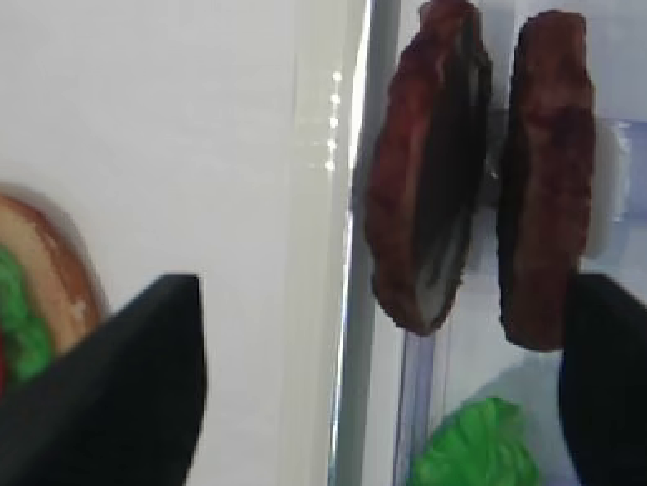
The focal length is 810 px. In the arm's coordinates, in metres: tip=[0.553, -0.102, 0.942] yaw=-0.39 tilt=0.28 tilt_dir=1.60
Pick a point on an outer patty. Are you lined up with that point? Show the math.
Outer patty: pixel (544, 178)
Where the gripper would land: (412, 237)
Offset right in the image ≈ 0.029 m
Offset up in the image ≈ 0.014 m
Image right, in the arm's axes = (cos(yaw), sin(yaw)) = (cos(-0.39), sin(-0.39)) = (0.925, -0.380)
Image up, in the arm's axes = (-sin(yaw), cos(yaw)) = (0.380, 0.925)
Move = offset right × image right + offset up × image up = 0.029 × (0.925, -0.380) + 0.014 × (0.380, 0.925) = (0.032, 0.002) m
Goal = tip + move = (0.553, -0.102) + (0.032, 0.002) = (0.585, -0.100) m
Length of the move = √(0.032² + 0.002²) = 0.032 m
Lined up (within 0.02 m)? 0.032 ≥ 0.02, so no
